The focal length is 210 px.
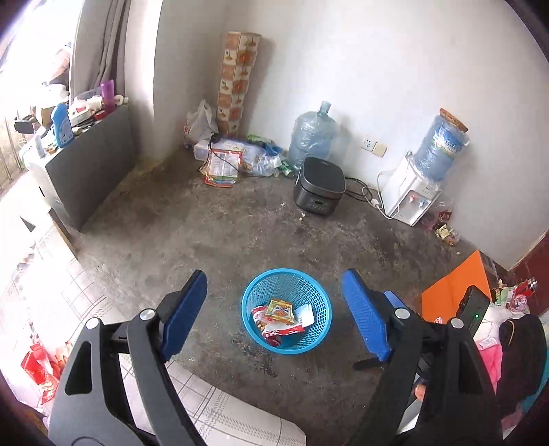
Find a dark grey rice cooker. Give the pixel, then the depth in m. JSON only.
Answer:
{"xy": [319, 187], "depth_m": 0.970}

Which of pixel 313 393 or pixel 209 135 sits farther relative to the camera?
pixel 209 135

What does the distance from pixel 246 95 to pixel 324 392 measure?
1.689 m

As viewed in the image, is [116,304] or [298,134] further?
[298,134]

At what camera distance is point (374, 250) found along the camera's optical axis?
1050 millimetres

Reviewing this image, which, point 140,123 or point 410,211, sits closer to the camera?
point 140,123

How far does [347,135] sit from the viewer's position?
1293mm

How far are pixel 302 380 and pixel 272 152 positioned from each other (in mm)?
1248

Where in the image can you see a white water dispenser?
(411,195)

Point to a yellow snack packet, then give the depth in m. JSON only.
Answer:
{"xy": [281, 310], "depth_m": 0.644}

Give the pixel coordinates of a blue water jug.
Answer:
[314,135]

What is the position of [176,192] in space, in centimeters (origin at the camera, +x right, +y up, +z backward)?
(-51.5, 13.4, -100.0)

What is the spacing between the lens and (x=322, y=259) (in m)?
0.937

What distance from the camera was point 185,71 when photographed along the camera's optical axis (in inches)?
36.04

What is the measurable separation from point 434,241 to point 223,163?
157.9cm

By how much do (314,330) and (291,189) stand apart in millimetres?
831

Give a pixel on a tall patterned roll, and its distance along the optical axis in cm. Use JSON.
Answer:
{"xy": [236, 82], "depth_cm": 106.5}

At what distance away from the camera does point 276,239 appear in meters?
0.954

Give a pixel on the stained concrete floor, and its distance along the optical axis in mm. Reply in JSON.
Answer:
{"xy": [223, 247], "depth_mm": 859}

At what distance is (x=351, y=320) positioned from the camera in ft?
2.482

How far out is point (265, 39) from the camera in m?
0.973

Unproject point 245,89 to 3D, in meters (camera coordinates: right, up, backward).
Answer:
(-0.195, 0.827, -1.161)

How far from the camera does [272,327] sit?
0.572m
